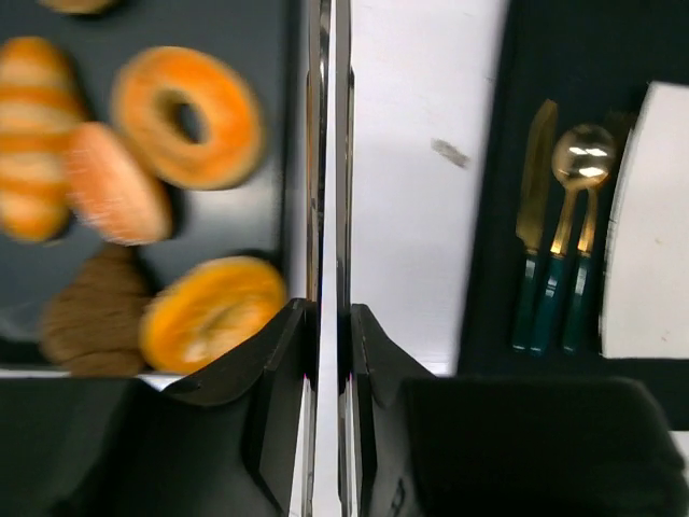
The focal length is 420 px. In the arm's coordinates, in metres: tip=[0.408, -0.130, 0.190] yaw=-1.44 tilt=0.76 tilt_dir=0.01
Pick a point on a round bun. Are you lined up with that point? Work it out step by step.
Round bun: pixel (113, 183)
Going straight down, the gripper lands at: (312, 254)
Offset right in the picture ≈ -0.120 m
Offset up in the picture ≈ 0.050 m
Picture right, in the arm's axes = (cos(yaw), sin(yaw)) = (cos(-1.44), sin(-1.44)) = (0.130, -0.991)
Picture up, in the arm's axes = (-sin(yaw), cos(yaw)) = (0.991, 0.130)
Move = offset right · picture right + offset up · picture up = -0.120 · (0.130, -0.991) + 0.050 · (0.991, 0.130) = (0.034, 0.125) m
Goal = tip + move = (0.408, -0.130) + (0.034, 0.125) = (0.442, -0.005) m
Distance to move = √(0.034² + 0.125²) = 0.130 m
Lined up (within 0.02 m)? 0.130 ≥ 0.02, so no
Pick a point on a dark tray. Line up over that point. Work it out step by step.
Dark tray: pixel (258, 65)
Going straight down, the gripper lands at: (312, 254)
Offset right in the picture ≈ -0.037 m
Offset up in the picture ≈ 0.135 m
Picture right, in the arm's axes = (cos(yaw), sin(yaw)) = (cos(-1.44), sin(-1.44)) = (0.130, -0.991)
Picture up, in the arm's axes = (-sin(yaw), cos(yaw)) = (0.991, 0.130)
Move = offset right · picture right + offset up · picture up = -0.037 · (0.130, -0.991) + 0.135 · (0.991, 0.130) = (0.129, 0.054) m
Goal = tip + move = (0.408, -0.130) + (0.129, 0.054) = (0.537, -0.076) m
Distance to move = √(0.129² + 0.054²) = 0.140 m
Already lined up (within 0.02 m)? 0.140 ≥ 0.02, so no
